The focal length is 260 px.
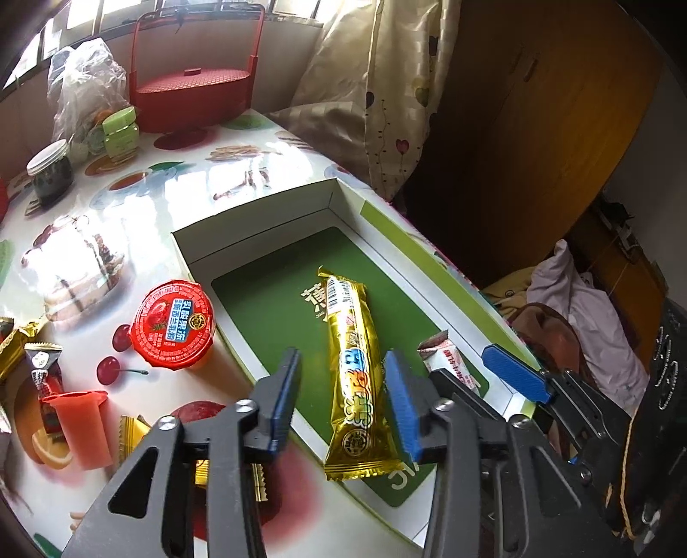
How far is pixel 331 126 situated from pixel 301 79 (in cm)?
19.7

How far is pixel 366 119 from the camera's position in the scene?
52.0 centimetres

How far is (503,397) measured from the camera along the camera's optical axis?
17.0 cm

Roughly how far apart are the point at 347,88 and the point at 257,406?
74.2 cm

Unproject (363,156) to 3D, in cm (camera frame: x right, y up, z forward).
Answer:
(5.2, 31.1, 56.4)

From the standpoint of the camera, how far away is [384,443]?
0.401 feet

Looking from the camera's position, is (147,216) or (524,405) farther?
(147,216)

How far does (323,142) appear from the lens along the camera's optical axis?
0.554m

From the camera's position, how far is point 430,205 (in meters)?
0.908

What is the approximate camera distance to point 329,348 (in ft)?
0.510

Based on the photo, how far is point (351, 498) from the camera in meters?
0.114

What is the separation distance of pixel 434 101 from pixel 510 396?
0.647 metres

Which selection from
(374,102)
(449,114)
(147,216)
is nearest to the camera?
(147,216)

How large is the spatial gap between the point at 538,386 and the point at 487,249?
843 millimetres

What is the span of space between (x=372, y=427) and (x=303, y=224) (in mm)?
169

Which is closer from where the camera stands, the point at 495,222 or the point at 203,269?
the point at 203,269

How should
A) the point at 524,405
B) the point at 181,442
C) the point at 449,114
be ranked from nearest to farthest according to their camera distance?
the point at 181,442 < the point at 524,405 < the point at 449,114

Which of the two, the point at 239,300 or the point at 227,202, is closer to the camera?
the point at 239,300

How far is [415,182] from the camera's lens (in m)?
0.896

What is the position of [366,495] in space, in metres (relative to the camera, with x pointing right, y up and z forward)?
(0.014, -0.117, 0.114)

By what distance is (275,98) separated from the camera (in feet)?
1.821

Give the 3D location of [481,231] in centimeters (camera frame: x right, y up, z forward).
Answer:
(49.3, 20.2, 82.3)
